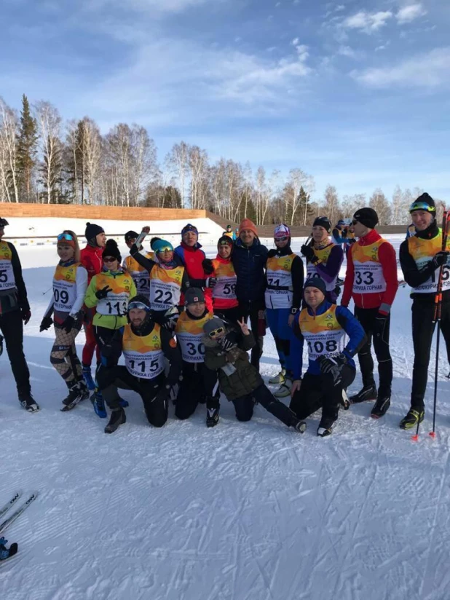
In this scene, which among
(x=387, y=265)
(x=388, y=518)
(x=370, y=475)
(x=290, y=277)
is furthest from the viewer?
(x=290, y=277)

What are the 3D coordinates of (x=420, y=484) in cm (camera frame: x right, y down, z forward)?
(146, 138, 288)

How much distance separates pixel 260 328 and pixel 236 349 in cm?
109

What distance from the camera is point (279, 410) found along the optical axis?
3.75m

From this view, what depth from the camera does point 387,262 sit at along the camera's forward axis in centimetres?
387

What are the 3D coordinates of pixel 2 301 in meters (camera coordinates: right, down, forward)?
(-2.50, 0.02, 4.31)

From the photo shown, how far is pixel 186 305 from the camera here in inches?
163

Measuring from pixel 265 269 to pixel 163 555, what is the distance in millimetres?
3334

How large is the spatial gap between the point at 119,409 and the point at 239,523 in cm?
194

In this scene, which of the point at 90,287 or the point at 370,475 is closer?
the point at 370,475

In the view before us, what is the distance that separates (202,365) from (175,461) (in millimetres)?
1186

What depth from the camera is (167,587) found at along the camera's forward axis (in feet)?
6.90

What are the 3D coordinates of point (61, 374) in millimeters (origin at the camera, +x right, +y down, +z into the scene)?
(-1938, 885, 4551)

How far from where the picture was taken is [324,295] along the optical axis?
3869 millimetres

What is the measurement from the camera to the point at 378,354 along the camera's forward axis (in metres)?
3.94

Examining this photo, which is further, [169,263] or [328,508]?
[169,263]

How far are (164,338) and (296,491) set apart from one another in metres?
1.94

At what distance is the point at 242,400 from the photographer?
3.97 m

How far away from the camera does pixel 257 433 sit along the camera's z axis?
3732mm

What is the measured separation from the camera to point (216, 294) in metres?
4.99

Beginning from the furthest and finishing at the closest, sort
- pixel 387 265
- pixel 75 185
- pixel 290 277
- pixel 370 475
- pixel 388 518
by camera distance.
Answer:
pixel 75 185 > pixel 290 277 > pixel 387 265 > pixel 370 475 > pixel 388 518

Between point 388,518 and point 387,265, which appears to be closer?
point 388,518

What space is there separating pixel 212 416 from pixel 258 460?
2.73ft
